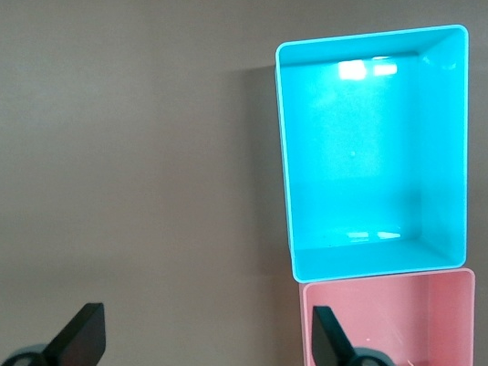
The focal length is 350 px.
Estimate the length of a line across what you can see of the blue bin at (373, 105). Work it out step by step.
True size ≈ 24.9 cm
Edge pixels: (283, 161), (466, 146)
Size in the image = sqrt((466 - 283)^2 + (161 - 146)^2) = 184 px
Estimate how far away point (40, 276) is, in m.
0.59
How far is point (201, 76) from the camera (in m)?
0.54
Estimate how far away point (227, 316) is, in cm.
60.2
